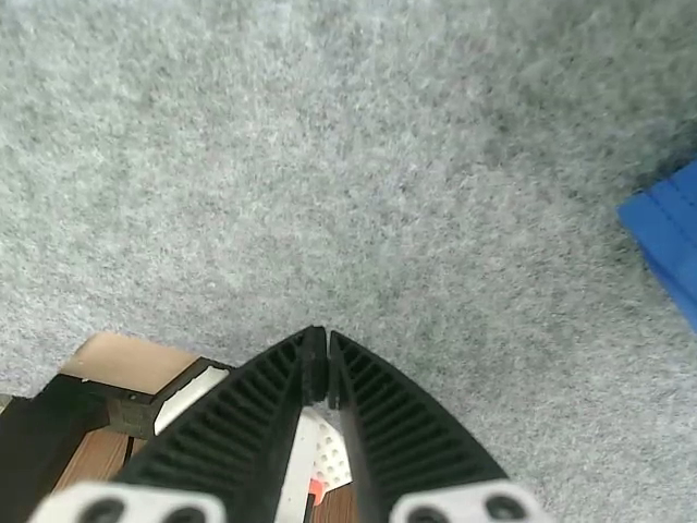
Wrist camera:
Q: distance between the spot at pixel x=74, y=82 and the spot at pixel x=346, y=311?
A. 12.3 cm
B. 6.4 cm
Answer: A
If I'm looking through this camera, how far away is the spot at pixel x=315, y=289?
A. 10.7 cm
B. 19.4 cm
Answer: B
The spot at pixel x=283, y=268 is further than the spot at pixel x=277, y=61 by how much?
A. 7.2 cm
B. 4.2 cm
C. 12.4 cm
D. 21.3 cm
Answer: B
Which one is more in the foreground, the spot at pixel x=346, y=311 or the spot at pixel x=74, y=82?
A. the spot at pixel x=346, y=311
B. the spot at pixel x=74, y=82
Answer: B
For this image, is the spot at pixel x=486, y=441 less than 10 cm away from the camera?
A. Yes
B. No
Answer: B
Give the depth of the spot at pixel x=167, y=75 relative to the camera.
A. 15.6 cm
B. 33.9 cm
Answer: A
